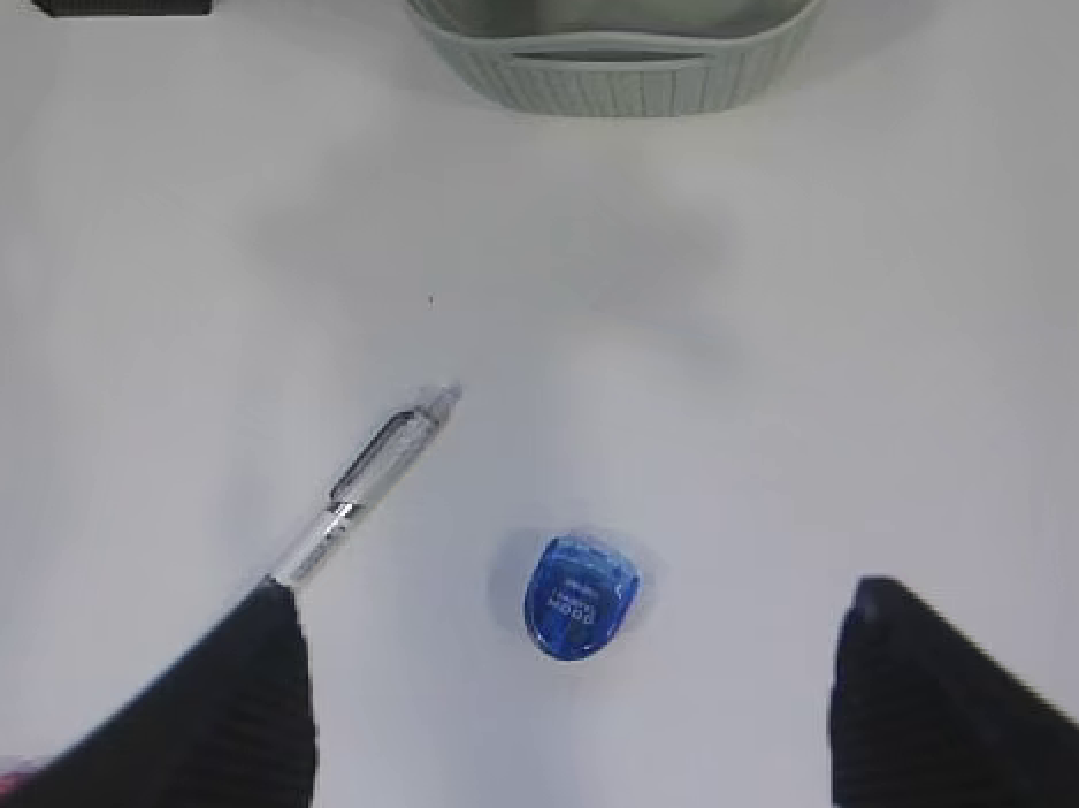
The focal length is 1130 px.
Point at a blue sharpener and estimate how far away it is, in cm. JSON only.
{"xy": [580, 597], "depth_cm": 40.0}
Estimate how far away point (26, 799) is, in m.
0.08
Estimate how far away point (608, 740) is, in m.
0.41
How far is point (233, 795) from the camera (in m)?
0.10
